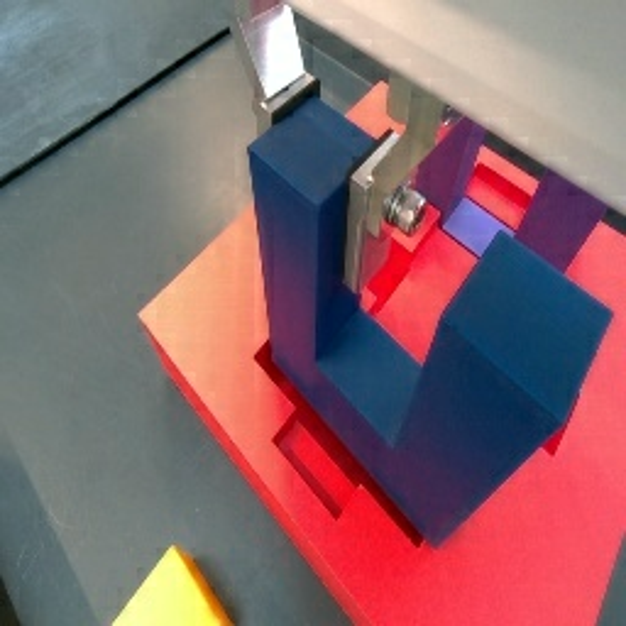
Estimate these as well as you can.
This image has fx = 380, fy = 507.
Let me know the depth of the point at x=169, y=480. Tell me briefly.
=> 227 millimeters or so.
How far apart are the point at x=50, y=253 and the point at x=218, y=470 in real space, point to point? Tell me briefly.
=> Approximately 199 millimeters.
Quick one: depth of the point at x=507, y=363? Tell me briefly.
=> It's about 94 millimeters away.
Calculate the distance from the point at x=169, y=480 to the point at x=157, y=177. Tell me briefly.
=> About 204 millimeters, straight-line.
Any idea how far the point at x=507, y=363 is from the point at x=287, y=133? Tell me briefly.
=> About 89 millimeters apart.
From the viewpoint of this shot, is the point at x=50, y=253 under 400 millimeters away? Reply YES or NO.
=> YES
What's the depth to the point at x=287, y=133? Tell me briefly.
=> 134 millimeters from the camera.
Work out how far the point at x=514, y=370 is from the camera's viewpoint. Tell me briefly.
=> Maybe 93 millimeters.
